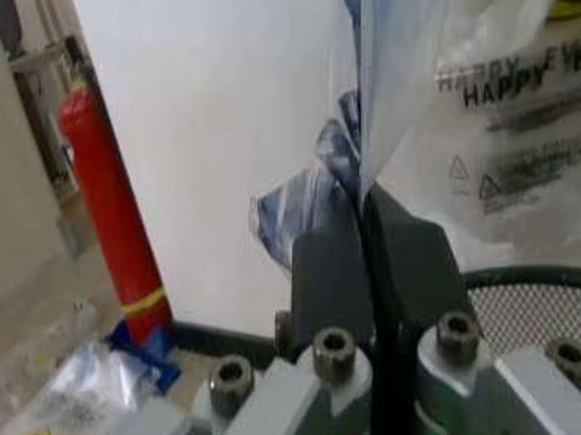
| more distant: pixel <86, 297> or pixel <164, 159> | pixel <86, 297> |
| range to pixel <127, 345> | 108.9 cm |
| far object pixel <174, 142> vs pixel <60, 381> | pixel <60, 381> |
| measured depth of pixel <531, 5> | 35.5 cm |
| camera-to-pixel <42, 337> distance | 135.4 cm |
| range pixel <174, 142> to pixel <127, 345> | 42.3 cm |
